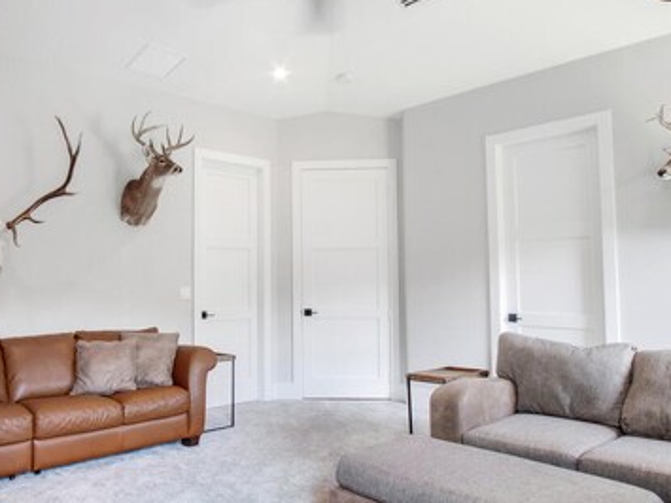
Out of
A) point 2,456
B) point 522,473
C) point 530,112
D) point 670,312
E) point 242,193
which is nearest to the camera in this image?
point 522,473

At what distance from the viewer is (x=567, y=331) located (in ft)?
14.9

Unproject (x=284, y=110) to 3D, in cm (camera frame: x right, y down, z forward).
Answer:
(-52, -142, 569)

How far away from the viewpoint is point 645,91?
403 cm

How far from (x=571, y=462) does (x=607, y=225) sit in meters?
1.97

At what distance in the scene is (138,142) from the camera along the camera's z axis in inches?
181

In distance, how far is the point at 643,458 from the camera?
2726 millimetres

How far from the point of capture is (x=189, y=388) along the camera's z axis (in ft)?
13.4

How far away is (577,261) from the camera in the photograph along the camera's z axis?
4485mm

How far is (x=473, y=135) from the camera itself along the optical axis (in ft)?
16.5

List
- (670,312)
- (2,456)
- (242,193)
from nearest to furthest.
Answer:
(2,456), (670,312), (242,193)

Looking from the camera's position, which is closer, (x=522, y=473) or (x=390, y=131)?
(x=522, y=473)

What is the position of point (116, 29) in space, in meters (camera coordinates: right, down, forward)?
(-1.55, -1.57, 3.86)

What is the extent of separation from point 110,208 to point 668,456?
157 inches

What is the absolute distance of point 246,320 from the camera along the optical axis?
568 centimetres

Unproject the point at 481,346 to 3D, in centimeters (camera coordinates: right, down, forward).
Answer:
(117, 77, 495)

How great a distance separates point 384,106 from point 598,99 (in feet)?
6.31

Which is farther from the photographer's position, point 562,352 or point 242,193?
point 242,193

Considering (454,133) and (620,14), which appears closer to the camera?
(620,14)

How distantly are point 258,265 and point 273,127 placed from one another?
1.44 m

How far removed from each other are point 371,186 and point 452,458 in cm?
362

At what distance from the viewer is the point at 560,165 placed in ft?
15.0

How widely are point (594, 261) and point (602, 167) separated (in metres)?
0.68
